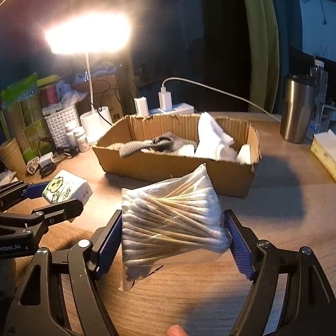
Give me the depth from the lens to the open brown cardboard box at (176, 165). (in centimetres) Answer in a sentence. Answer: The estimated depth of the open brown cardboard box at (176, 165) from the camera is 20.7cm.
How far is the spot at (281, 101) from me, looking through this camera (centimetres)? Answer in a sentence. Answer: The spot at (281, 101) appears at a camera distance of 77.0cm.
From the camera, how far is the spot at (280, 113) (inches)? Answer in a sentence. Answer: The spot at (280, 113) appears at a camera distance of 32.2in.
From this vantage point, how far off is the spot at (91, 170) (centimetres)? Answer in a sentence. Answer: From where the picture was taken, the spot at (91, 170) is about 30.9cm away.
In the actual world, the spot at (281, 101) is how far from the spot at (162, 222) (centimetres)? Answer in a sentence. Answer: The real-world distance between the spot at (281, 101) and the spot at (162, 222) is approximately 109.9cm.
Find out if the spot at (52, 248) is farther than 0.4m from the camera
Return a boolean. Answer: false
